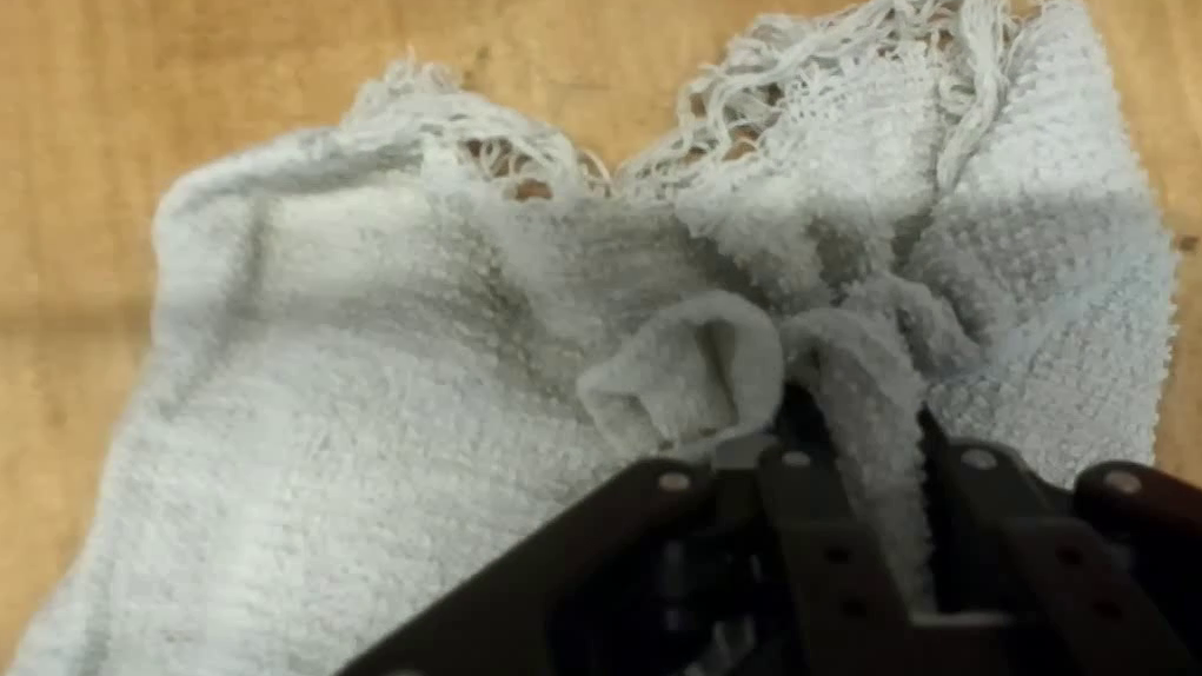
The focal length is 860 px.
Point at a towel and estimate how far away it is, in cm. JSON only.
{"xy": [471, 319], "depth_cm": 16.5}
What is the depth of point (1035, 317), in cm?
15.5
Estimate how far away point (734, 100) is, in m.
0.174
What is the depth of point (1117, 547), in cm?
11.5
